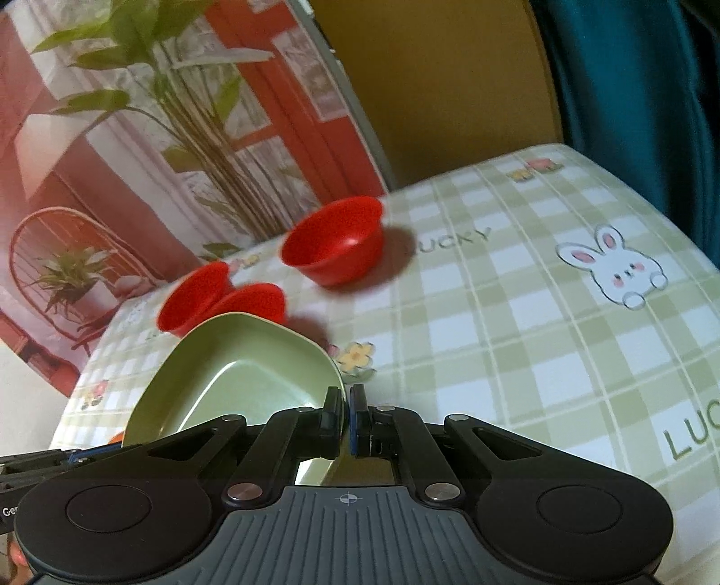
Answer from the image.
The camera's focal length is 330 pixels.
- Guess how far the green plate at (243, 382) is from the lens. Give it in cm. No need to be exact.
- 19 centimetres
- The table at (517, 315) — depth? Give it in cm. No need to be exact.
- 23 centimetres
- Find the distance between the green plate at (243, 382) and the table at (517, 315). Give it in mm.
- 195 millimetres
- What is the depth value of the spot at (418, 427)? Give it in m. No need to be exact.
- 0.09 metres
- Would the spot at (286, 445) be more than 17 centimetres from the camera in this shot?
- nope
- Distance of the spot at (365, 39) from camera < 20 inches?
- yep
